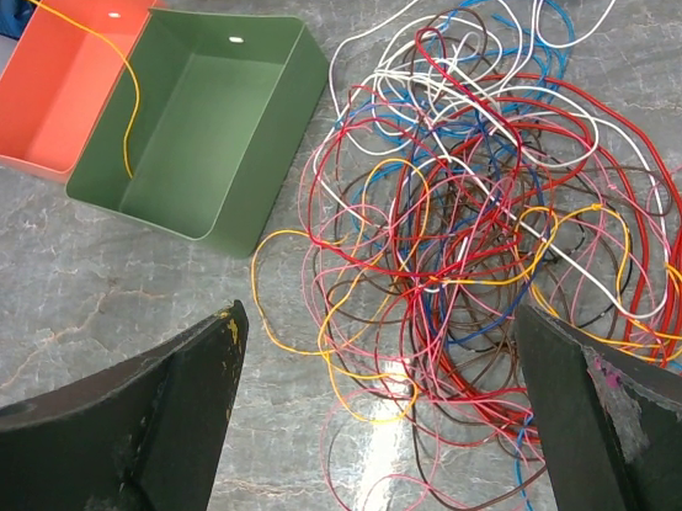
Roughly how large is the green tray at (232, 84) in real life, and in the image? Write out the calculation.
Real span ≈ 21.1 cm
Edge pixels: (156, 227), (247, 16)
Span in pixels = √((247 - 156)² + (227 - 16)²) = 230 px
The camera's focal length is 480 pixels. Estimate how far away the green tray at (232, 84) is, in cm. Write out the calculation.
Distance from the camera = focal length · real span / span in pixels = 480 · 21.1 / 230 = 44.0 cm
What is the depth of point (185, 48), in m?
0.500
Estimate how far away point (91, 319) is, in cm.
45.4
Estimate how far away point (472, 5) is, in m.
0.413
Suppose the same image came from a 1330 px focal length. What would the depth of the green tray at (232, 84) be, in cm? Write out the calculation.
Distance from the camera = focal length · real span / span in pixels = 1330 · 21.1 / 230 = 122.0 cm
